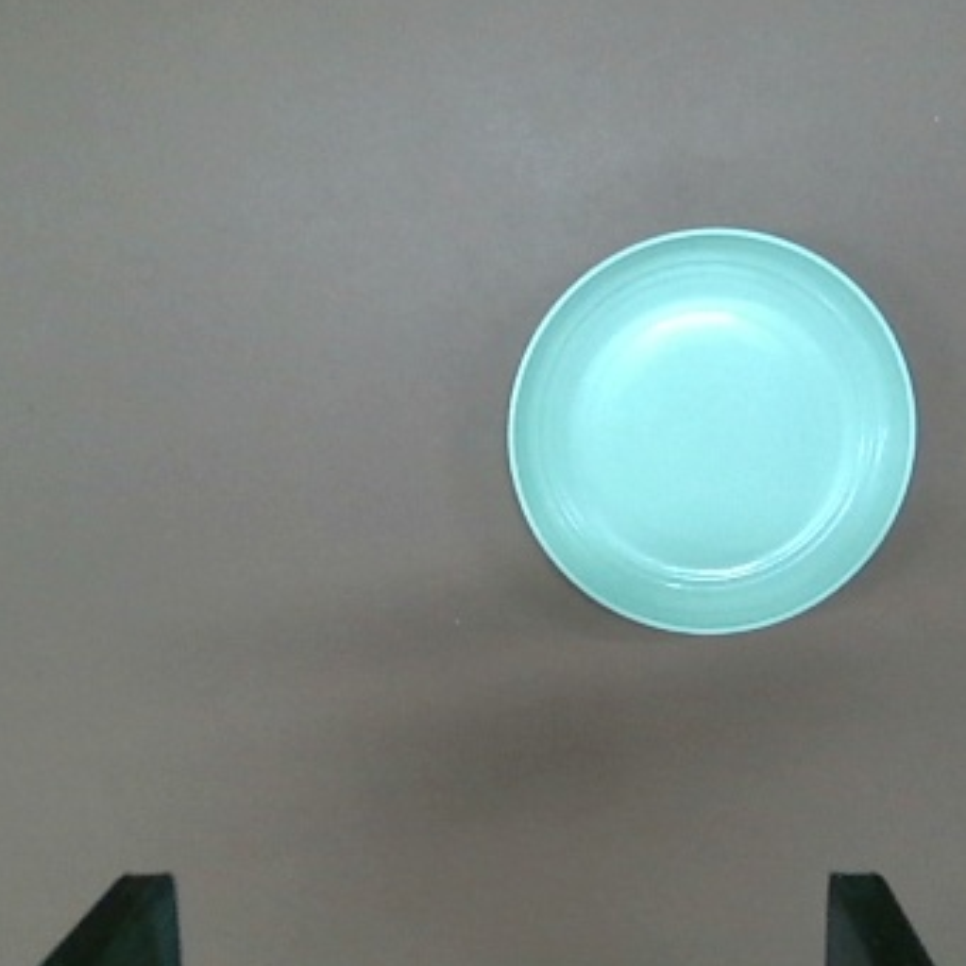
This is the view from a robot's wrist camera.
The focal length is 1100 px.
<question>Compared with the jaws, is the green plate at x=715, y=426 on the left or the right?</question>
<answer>Pretty sure it's right.</answer>
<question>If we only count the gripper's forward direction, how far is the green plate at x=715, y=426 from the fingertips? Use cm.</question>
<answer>I'd say 39.1 cm.</answer>
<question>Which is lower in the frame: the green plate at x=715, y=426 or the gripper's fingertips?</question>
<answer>The gripper's fingertips are lower in the frame.</answer>
